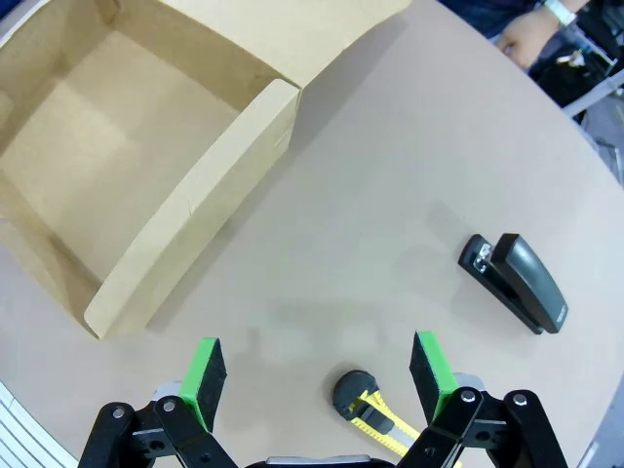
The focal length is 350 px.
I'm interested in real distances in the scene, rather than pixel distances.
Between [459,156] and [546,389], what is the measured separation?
0.249 meters

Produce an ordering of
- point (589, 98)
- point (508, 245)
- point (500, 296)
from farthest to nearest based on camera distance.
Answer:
point (589, 98), point (500, 296), point (508, 245)

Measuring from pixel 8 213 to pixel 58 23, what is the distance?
17.2cm

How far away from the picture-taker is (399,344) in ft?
0.872

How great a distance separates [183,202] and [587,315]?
0.403 metres

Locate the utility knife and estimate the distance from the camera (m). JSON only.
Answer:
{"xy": [375, 414], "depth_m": 0.243}

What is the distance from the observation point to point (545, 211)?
1.013 ft

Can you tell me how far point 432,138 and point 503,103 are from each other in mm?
113

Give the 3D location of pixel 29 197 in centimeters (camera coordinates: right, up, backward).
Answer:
(-24.7, 3.8, -23.7)

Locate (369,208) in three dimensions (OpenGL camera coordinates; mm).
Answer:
(44, 26, -279)

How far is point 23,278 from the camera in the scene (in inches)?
8.92

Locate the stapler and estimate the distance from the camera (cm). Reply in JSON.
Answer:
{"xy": [514, 283], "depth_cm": 24.9}

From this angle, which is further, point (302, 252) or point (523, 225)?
point (523, 225)

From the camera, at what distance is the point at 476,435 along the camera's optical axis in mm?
96

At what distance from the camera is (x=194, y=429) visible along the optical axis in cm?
9.1

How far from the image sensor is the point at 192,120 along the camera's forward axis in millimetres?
269

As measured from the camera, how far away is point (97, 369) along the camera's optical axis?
22.8cm

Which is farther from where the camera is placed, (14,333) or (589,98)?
(589,98)

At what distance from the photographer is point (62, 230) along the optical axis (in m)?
0.238
